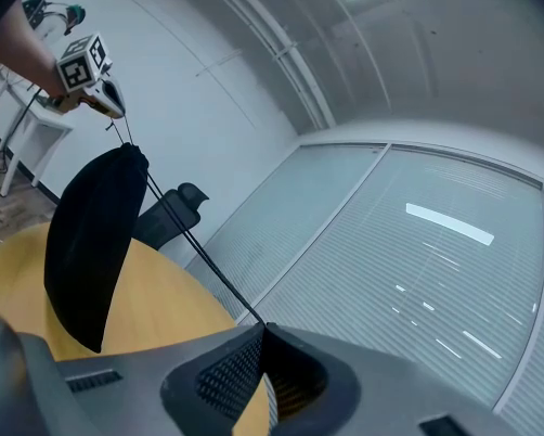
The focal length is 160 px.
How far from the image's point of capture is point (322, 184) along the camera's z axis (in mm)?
1241

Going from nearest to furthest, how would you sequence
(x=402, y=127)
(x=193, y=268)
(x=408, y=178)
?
(x=408, y=178)
(x=402, y=127)
(x=193, y=268)

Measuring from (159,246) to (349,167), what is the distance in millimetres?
1597

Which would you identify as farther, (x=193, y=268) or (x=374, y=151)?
(x=193, y=268)

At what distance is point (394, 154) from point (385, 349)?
47.61 inches

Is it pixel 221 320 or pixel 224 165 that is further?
pixel 224 165

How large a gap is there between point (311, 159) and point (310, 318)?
56.03 inches

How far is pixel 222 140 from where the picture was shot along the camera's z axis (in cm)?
169.7

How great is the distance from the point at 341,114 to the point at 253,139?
117.7 centimetres

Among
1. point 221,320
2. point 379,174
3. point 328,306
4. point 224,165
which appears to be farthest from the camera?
point 224,165

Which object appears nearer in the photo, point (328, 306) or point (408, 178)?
point (328, 306)

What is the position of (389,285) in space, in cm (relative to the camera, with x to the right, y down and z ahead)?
(48.7, 26.3, 55.0)

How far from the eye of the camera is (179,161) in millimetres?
1531

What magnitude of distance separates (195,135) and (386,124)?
1845 mm

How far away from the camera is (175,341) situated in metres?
0.379

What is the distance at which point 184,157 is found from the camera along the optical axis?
1.548 meters

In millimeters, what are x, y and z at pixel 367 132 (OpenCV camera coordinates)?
(874, -807, 1341)

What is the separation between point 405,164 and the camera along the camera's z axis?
90.1 centimetres

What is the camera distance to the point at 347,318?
1.834 feet

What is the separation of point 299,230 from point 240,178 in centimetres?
110.2

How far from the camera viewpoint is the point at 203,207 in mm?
1718

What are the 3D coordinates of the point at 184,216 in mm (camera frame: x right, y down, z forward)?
(-718, -28, 1261)

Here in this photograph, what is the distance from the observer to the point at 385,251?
657 millimetres
